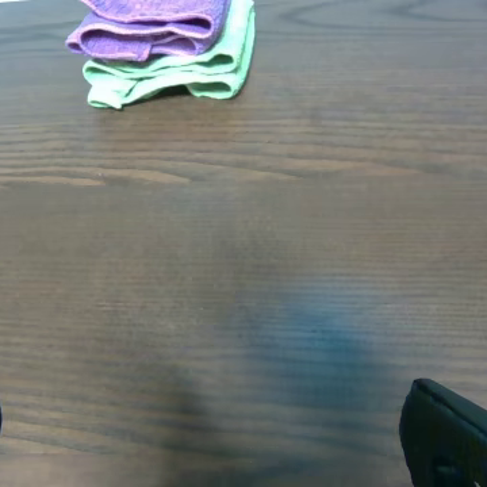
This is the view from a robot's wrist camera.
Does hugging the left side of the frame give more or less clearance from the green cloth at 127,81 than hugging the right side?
Less.
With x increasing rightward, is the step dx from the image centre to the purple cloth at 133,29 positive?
No.
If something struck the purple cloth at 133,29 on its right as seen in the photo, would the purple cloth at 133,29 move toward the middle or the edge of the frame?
The edge.
